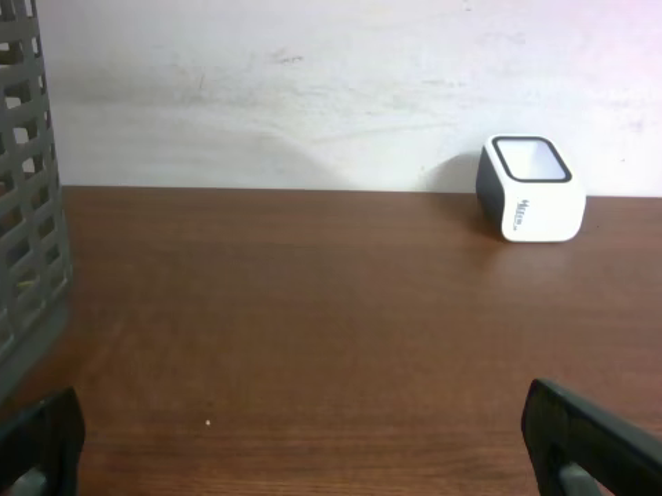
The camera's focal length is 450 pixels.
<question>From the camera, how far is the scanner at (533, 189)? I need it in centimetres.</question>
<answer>49.5 centimetres.</answer>
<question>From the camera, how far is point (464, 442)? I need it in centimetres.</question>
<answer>28.6 centimetres.</answer>
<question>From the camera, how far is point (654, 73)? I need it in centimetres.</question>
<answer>56.7 centimetres.</answer>
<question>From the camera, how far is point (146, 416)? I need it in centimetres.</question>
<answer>28.7 centimetres.</answer>
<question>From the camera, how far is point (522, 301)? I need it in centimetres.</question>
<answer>42.3 centimetres.</answer>
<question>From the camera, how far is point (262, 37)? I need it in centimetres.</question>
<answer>53.5 centimetres.</answer>
